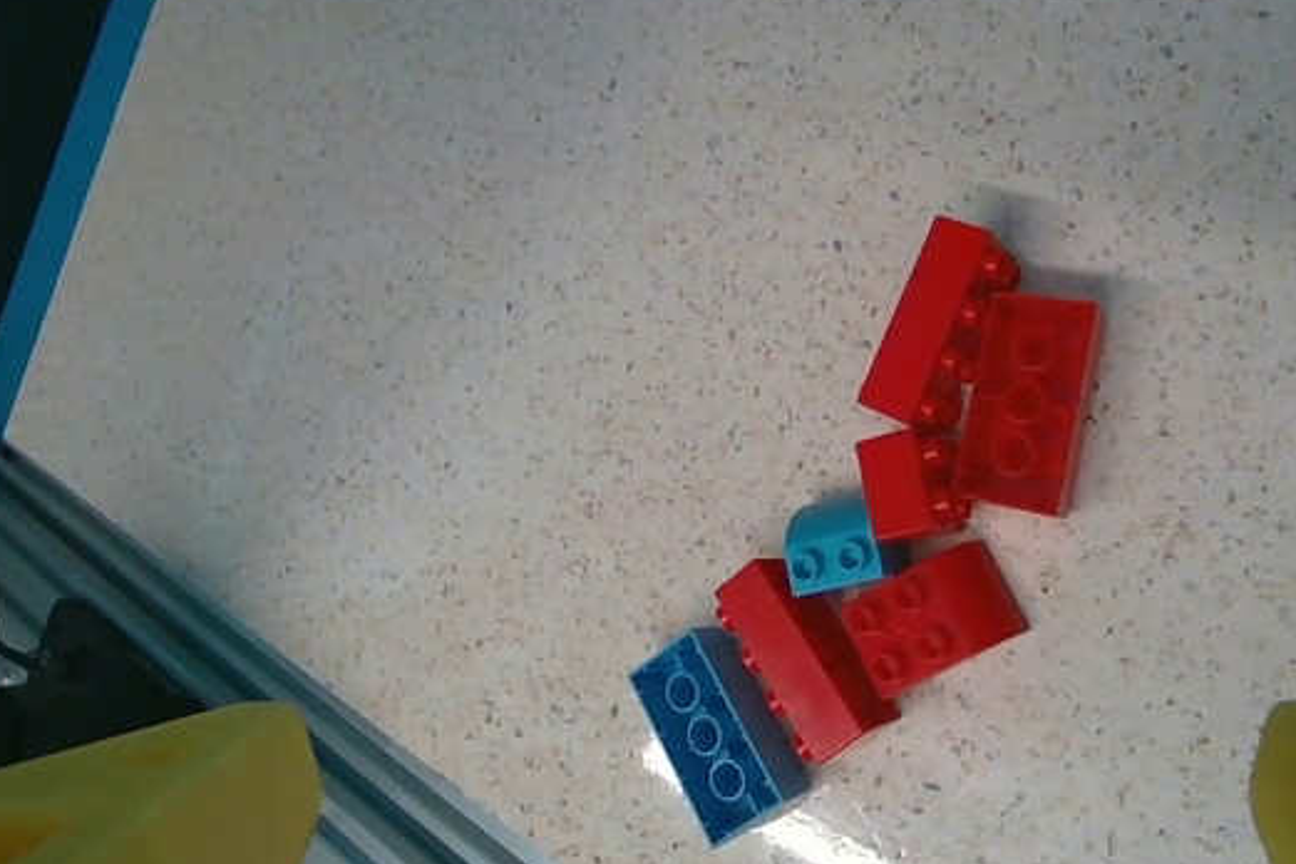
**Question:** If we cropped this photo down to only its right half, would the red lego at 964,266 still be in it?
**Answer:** Yes.

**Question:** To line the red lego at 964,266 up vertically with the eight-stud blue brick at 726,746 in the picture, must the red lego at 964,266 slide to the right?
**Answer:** No.

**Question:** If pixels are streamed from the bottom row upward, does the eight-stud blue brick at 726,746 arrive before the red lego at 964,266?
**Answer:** Yes.

